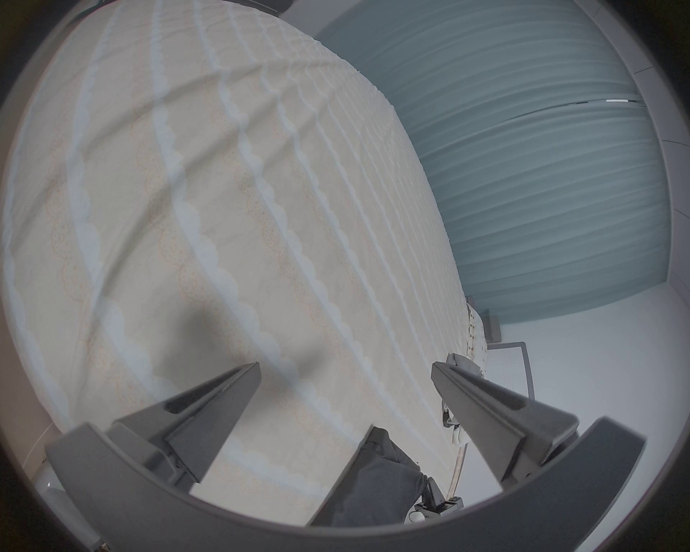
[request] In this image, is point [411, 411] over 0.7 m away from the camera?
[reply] no
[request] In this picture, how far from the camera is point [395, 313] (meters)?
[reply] 0.308
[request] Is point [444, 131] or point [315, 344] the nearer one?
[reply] point [315, 344]
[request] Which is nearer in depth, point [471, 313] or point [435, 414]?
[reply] point [435, 414]
